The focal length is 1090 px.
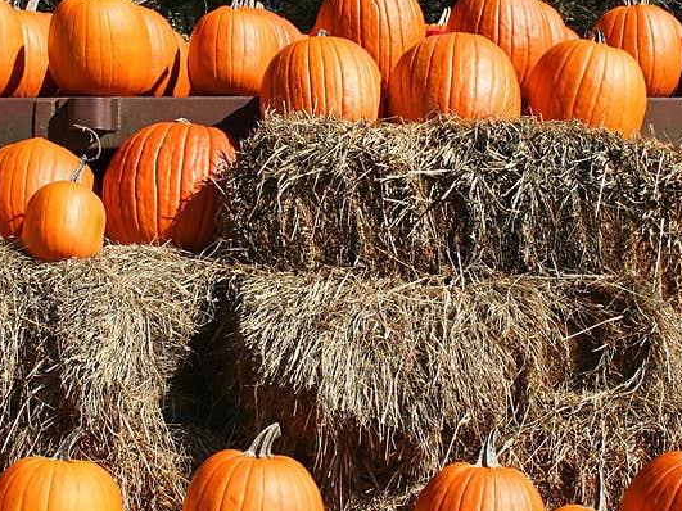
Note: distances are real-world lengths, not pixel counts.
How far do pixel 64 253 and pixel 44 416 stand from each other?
572 mm

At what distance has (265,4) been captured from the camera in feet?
38.9

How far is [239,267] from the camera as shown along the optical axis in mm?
3938

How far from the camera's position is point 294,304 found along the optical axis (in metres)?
3.58

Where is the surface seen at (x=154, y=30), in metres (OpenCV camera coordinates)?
(-0.84, -1.01, 5.03)

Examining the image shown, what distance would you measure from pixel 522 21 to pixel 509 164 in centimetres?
139

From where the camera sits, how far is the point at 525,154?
148 inches

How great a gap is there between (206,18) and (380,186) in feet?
5.39

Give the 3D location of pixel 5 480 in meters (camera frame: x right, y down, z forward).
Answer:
(-1.03, 0.69, 3.38)

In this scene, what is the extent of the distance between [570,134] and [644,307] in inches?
26.6

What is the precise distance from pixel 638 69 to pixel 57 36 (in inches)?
96.4

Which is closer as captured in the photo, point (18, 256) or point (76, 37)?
point (18, 256)

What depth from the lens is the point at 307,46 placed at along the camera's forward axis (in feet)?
14.5

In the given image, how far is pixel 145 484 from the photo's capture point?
3656 mm

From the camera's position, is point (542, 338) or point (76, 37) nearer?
point (542, 338)

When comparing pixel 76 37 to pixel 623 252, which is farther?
pixel 76 37

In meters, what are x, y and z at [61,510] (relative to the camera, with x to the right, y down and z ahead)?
(-0.84, 0.76, 3.28)

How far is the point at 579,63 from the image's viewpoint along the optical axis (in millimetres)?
4295

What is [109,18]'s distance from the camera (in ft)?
15.5

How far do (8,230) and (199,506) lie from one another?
4.85 feet

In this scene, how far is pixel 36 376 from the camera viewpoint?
12.0 feet
